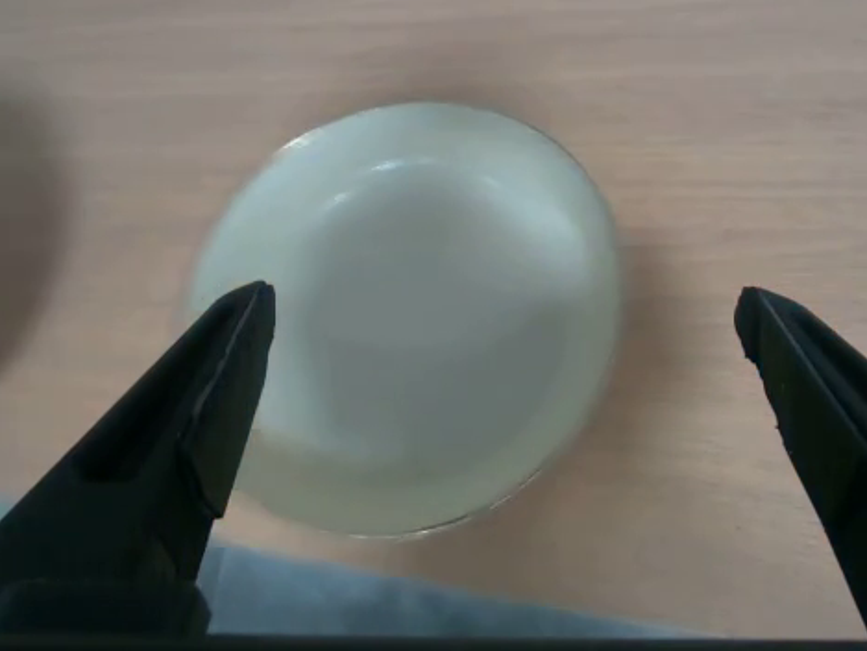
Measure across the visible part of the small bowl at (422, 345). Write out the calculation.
True span ≈ 12.6 cm
Edge pixels: (355, 116), (472, 513)
Apparent span = sqrt((472 - 355)^2 + (513 - 116)^2) = 414 px
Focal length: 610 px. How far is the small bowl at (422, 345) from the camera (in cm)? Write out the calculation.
Depth = focal length * true span / apparent span = 610 * 12.6 / 414 = 18.6 cm
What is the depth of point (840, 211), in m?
0.172
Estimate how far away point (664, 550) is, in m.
0.145
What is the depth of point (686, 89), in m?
0.199
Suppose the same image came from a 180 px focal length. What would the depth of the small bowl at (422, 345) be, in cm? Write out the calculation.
Depth = focal length * true span / apparent span = 180 * 12.6 / 414 = 5.5 cm
